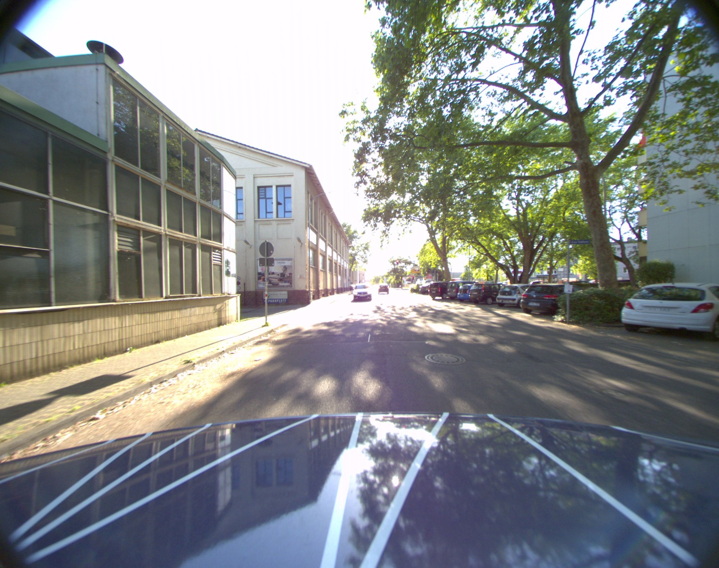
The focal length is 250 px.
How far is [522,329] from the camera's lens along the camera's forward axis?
10101mm

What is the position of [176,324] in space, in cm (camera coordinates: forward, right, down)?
(714, -522, 108)

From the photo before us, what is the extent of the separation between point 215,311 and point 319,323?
4208 mm

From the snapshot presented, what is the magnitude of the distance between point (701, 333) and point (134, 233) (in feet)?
46.0

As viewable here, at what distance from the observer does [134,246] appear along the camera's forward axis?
597cm

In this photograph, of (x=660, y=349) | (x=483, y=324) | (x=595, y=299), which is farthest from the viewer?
(x=483, y=324)

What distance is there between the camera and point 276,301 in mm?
20573

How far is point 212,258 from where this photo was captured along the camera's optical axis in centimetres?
892

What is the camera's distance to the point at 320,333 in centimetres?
906

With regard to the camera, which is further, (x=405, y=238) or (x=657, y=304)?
(x=405, y=238)

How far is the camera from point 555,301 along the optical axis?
1136 centimetres

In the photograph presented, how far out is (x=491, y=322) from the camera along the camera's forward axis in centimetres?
1197

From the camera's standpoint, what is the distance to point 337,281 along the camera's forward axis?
3973 centimetres

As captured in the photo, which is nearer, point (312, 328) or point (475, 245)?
point (312, 328)

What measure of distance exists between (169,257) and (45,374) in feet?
11.8

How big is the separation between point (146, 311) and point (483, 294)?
1826 cm

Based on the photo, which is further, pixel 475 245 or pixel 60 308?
pixel 475 245

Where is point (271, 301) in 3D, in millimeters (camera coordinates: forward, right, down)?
(20596, -7296, 1185)

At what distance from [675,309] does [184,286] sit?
44.9 feet

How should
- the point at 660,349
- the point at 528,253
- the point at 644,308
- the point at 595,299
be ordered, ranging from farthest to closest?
the point at 528,253 > the point at 595,299 > the point at 644,308 > the point at 660,349

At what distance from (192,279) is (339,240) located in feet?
121

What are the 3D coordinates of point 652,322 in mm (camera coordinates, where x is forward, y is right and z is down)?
(6979, 8046, 998)

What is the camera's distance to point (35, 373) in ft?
13.6
